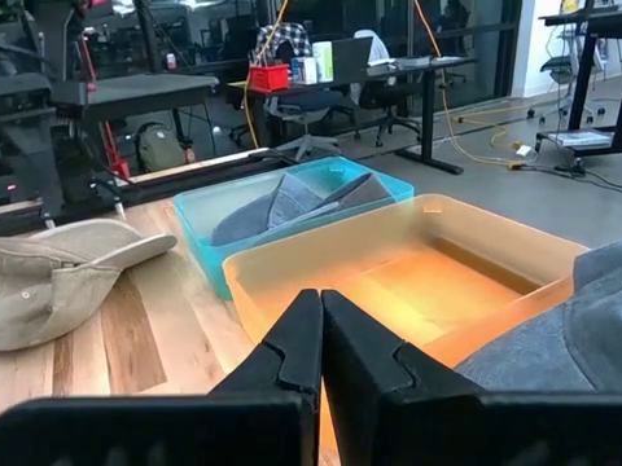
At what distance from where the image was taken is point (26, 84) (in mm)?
467

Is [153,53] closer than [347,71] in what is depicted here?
Yes

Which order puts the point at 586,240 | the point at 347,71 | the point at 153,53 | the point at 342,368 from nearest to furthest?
the point at 342,368, the point at 153,53, the point at 586,240, the point at 347,71

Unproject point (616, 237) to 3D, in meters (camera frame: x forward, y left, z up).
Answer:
(2.171, -1.515, -0.023)

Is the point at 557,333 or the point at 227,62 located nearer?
the point at 557,333

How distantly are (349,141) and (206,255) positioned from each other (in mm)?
3972

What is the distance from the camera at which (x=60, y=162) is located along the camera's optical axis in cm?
63.6

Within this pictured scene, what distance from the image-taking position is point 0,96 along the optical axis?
17.82 inches

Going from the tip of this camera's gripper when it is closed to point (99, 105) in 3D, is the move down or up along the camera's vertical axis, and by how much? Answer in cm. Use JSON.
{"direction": "up", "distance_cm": 16.3}

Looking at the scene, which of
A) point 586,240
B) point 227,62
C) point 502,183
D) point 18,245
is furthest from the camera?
point 227,62

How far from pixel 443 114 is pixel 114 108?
467.2 cm

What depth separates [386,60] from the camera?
3008mm

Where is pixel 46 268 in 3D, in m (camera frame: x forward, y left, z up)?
(0.413, 0.273, -0.037)

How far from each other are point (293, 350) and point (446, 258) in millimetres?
438

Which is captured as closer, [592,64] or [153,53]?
[153,53]

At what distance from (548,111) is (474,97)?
82.8cm

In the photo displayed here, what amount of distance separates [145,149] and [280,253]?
3233mm

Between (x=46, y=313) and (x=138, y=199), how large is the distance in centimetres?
36.3

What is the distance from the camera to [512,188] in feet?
9.36

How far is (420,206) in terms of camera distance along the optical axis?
1.547 feet

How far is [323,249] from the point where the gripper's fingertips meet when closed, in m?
0.33

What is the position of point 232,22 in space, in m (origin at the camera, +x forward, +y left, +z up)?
(3.346, 0.637, 1.702)

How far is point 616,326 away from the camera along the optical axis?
0.23 m

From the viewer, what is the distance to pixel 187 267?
0.50 metres

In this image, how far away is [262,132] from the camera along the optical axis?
2.81m

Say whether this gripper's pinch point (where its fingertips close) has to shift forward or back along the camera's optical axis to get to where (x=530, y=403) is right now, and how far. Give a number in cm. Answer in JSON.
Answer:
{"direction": "back", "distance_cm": 7.3}

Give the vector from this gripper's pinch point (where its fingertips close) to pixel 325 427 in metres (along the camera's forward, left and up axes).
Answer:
(0.176, -0.006, -0.114)
